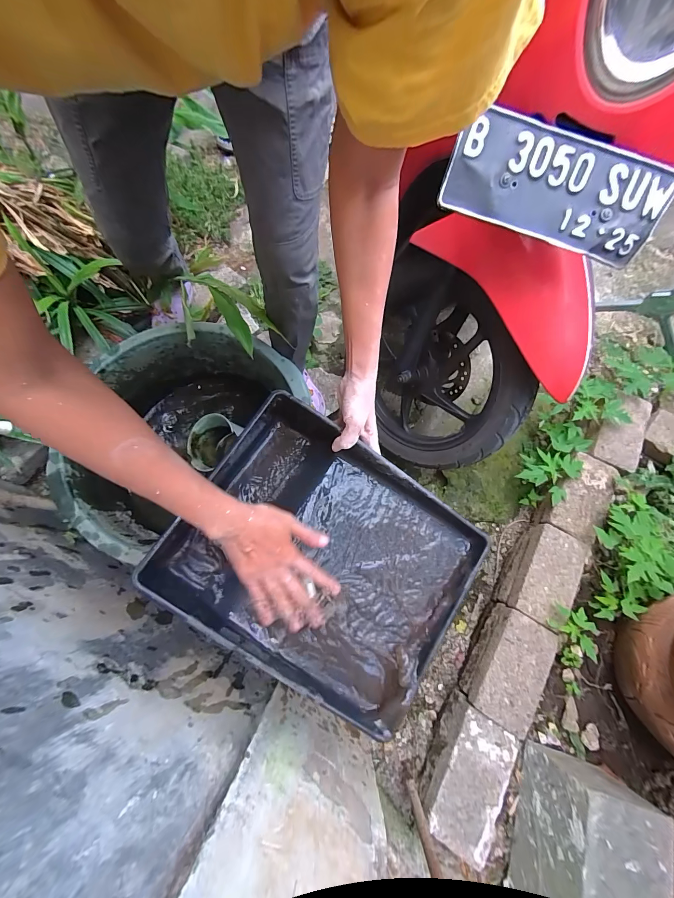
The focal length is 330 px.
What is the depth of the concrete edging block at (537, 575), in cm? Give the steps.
Edges: (568, 534), (526, 616)
Real span: about 22.0 cm
Apparent span = sqrt((568 - 526)^2 + (616 - 534)^2) = 92 px
Depth = focal length * real span / apparent span = 330 * 22.0 / 92 = 78.9 cm
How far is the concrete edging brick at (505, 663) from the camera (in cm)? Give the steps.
Edges: (531, 618), (488, 718)
Real span: about 23.6 cm
Apparent span = sqrt((531 - 488)^2 + (718 - 618)^2) = 109 px
Depth = focal length * real span / apparent span = 330 * 23.6 / 109 = 71.4 cm
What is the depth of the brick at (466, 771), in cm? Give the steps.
Edges: (457, 692), (481, 871)
Real span: about 35.8 cm
Apparent span = sqrt((481 - 457)^2 + (871 - 692)^2) = 181 px
Depth = focal length * real span / apparent span = 330 * 35.8 / 181 = 65.3 cm
